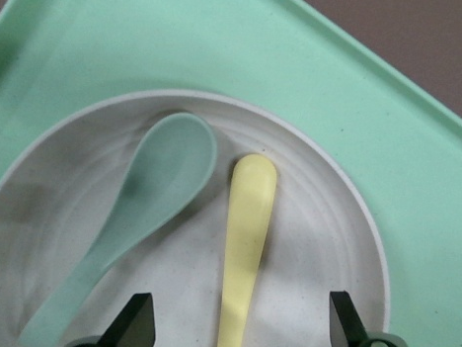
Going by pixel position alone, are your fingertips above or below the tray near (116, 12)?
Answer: In the picture, the fingertips are below the tray near (116, 12).
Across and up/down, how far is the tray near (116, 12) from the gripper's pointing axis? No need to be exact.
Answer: Shift 7 centimetres left and 14 centimetres up.
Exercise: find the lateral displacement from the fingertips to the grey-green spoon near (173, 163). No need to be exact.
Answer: Best guess: 3 centimetres left.
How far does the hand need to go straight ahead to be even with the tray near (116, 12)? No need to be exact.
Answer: 5 centimetres from the fingertips.
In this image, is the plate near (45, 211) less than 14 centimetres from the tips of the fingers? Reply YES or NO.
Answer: YES
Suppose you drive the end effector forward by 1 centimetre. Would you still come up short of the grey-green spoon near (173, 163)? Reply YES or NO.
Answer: YES
